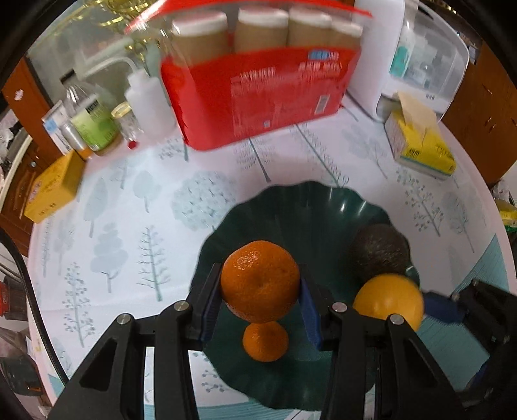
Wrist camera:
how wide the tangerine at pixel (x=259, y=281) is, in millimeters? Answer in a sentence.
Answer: A grasp on the tangerine at pixel (x=259, y=281) requires a jaw opening of about 40 mm.
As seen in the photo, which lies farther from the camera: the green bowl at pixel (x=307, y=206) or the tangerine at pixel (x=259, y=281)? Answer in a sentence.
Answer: Ranking the green bowl at pixel (x=307, y=206) and the tangerine at pixel (x=259, y=281) by depth, the farther comes out as the green bowl.
